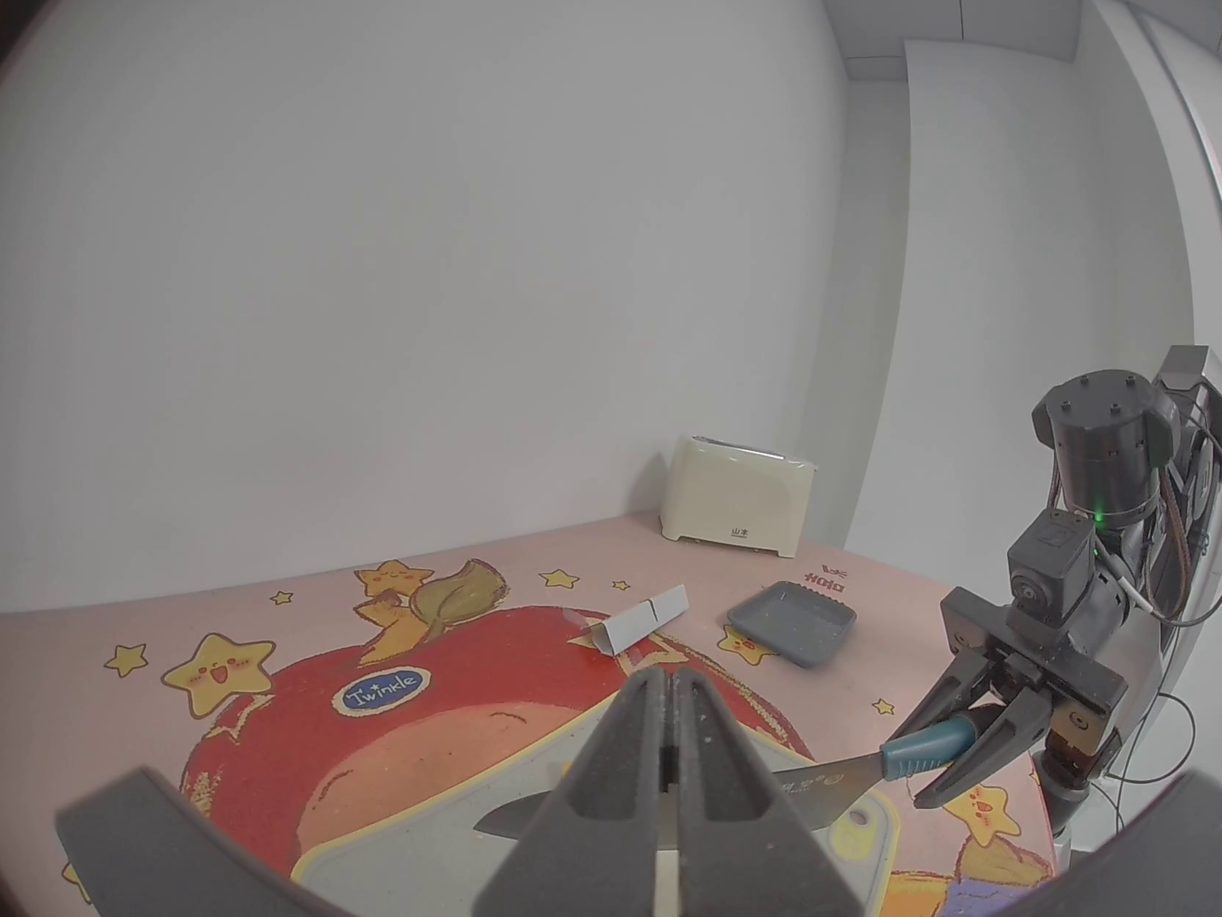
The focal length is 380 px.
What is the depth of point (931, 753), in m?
0.123
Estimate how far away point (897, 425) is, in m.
1.245
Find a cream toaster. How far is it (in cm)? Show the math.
Pixel: (726, 493)
Endpoints: (667, 483), (804, 514)
Apparent span = sqrt((804 - 667)**2 + (514 - 483)**2) = 140 px
Physical span ~ 23.5 cm
Distance = focal length * physical span / apparent span = 380 * 23.5 / 140 = 63.8 cm
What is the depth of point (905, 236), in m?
1.193
